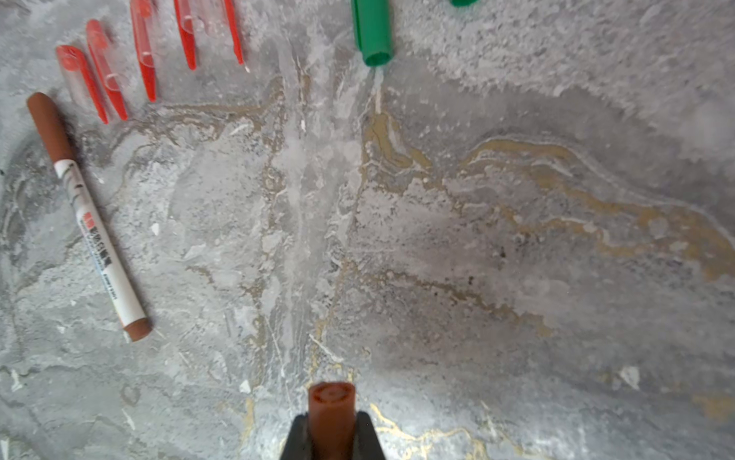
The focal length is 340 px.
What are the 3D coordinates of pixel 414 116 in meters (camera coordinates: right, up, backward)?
(0.016, 0.039, -0.127)

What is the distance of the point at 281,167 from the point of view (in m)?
0.141

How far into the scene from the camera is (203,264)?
151 mm

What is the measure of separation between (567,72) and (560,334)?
3.11 inches

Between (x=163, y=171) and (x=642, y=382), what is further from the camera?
(x=163, y=171)

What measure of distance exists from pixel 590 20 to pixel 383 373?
130 millimetres

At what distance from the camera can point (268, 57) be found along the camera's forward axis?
0.466ft

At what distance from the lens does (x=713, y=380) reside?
0.107 metres

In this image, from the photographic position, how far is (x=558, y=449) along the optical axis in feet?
0.382

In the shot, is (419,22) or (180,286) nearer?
(419,22)

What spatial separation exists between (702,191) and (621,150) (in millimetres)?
22

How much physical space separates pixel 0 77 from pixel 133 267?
0.160 m

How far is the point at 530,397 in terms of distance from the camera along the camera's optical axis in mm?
118

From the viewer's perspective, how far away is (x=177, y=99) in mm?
154

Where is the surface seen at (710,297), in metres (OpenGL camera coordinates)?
(0.097, -0.018, -0.108)

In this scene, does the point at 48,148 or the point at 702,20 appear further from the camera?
the point at 48,148

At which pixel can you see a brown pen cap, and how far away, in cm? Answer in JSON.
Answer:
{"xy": [332, 445], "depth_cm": 7.6}

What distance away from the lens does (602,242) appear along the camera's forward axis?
114 mm
